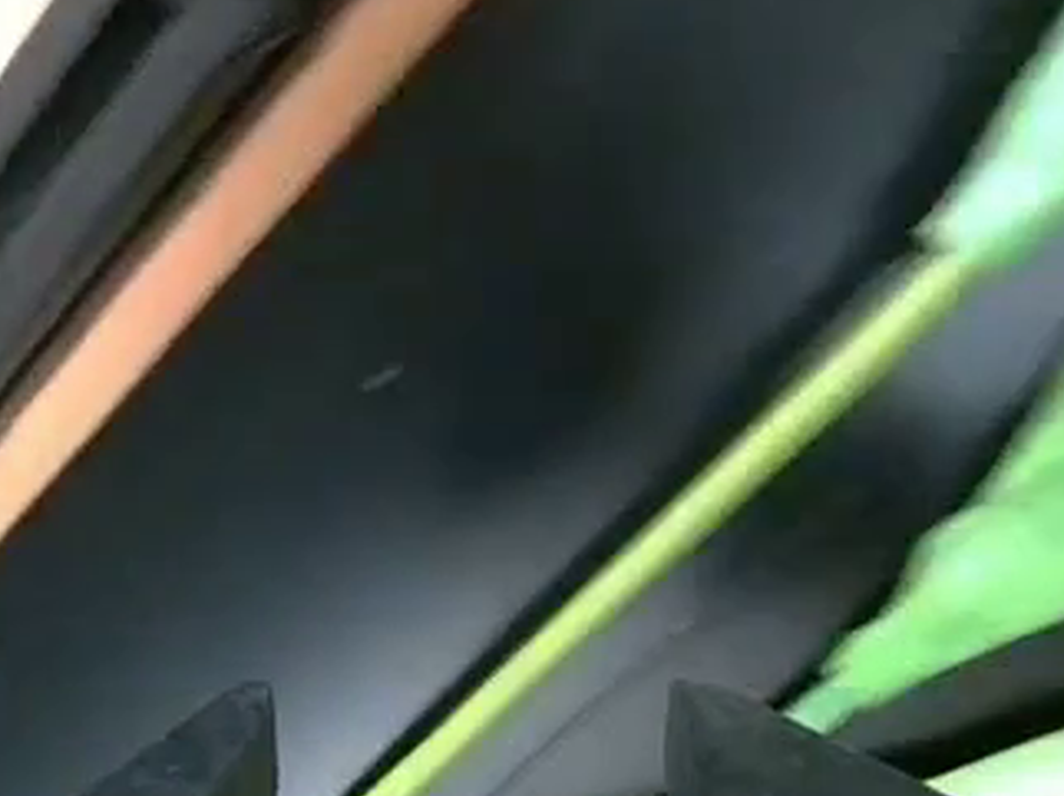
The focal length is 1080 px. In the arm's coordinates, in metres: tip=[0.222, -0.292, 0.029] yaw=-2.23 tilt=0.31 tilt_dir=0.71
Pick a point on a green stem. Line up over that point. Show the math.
Green stem: pixel (646, 576)
Going straight down, the gripper lands at: (550, 625)
Offset right in the picture: about 0.011 m
Offset up in the picture: about 0.009 m
Picture right, in the arm's axes = (cos(yaw), sin(yaw)) = (cos(-2.23), sin(-2.23)) = (-0.612, -0.790)
Picture up, in the arm's axes = (-sin(yaw), cos(yaw)) = (0.790, -0.612)
Move = offset right * picture right + offset up * picture up = 0.011 * (-0.612, -0.790) + 0.009 * (0.790, -0.612) = (0.000, -0.014) m
New position = tip + move = (0.222, -0.292) + (0.000, -0.014) = (0.222, -0.306) m
Length of the move = sqrt(0.000^2 + (-0.014)^2) = 0.014 m
Lined up before the move (within 0.02 m)? 0.014 < 0.02, so yes
